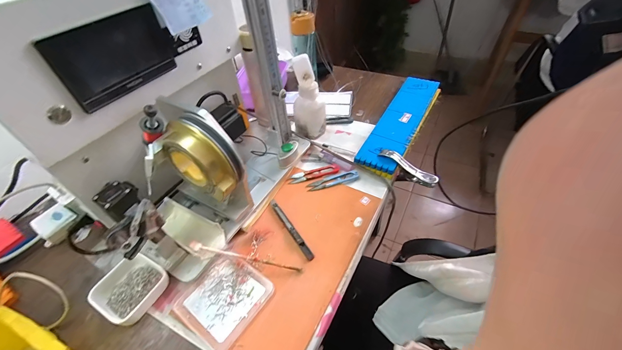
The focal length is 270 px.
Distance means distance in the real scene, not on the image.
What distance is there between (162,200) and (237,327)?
23.7 cm

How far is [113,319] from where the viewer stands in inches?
14.03

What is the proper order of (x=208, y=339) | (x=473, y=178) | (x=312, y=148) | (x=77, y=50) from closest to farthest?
1. (x=77, y=50)
2. (x=208, y=339)
3. (x=312, y=148)
4. (x=473, y=178)

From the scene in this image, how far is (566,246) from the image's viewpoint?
109 millimetres

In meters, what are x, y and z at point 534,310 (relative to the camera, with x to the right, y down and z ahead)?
(0.087, 0.053, 0.107)

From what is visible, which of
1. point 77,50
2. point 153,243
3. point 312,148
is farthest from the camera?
point 312,148

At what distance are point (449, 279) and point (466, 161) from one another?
4.404 ft

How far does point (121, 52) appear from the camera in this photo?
1.101 ft

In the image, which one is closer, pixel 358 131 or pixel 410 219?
pixel 358 131

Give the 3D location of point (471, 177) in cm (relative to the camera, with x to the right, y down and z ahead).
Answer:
(87.2, 1.6, 148.4)

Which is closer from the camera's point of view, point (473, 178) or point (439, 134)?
point (473, 178)

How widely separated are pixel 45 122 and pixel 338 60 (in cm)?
192.9

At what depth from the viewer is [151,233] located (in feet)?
1.13

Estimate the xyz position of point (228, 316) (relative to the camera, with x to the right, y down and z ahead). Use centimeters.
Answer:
(-11.1, 19.1, 36.9)

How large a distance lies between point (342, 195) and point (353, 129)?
200 mm

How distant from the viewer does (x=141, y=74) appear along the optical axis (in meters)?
0.36

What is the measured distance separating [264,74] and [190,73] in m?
0.12

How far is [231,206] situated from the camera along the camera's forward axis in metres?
0.45

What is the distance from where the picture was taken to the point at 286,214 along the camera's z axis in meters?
0.48

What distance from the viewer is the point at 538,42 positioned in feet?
3.66

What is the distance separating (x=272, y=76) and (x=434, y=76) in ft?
5.79

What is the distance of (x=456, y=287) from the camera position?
32.6cm

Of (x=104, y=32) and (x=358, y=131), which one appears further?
(x=358, y=131)
